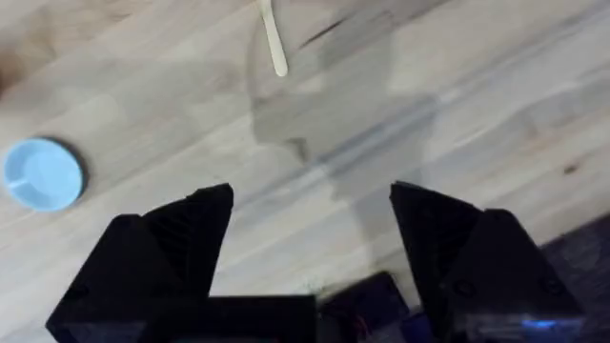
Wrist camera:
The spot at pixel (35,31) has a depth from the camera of 13.4 inches.
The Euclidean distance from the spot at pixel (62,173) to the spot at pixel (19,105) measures 3.1 inches.
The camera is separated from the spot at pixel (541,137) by 15.6 inches.
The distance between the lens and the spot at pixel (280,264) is 16.6 inches.
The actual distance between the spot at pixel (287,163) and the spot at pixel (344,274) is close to 6.2 inches.
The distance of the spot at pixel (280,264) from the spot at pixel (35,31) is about 13.8 inches.
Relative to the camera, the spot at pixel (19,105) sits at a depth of 14.1 inches.
